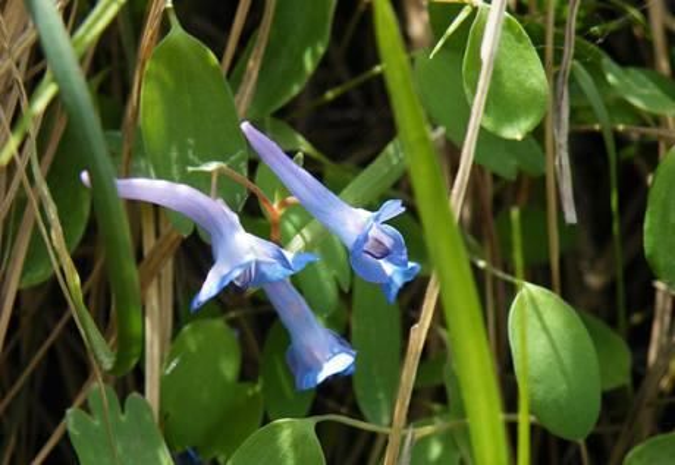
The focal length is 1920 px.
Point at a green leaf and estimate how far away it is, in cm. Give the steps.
Location: (190, 118)
Edges: (172, 27), (191, 229)
Apparent size = √((191 − 172)² + (229 − 27)²) = 203 px
True size ≈ 2.1 cm
Depth = focal length × true size / apparent size = 1920 × 2.1 / 203 = 19.9 cm
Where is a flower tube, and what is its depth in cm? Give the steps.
Location: (225, 236)
Edges: (84, 172), (283, 277)
Apparent size = √((283 − 84)² + (277 − 172)²) = 225 px
True size ≈ 2.1 cm
Depth = focal length × true size / apparent size = 1920 × 2.1 / 225 = 17.9 cm
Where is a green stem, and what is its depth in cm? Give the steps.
Location: (614, 185)
Edges: (584, 68), (625, 332)
Apparent size = √((625 − 584)² + (332 − 68)²) = 267 px
True size ≈ 2.9 cm
Depth = focal length × true size / apparent size = 1920 × 2.9 / 267 = 20.9 cm
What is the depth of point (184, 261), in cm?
23.2
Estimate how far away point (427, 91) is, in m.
0.21
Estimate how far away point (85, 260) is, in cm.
24.0
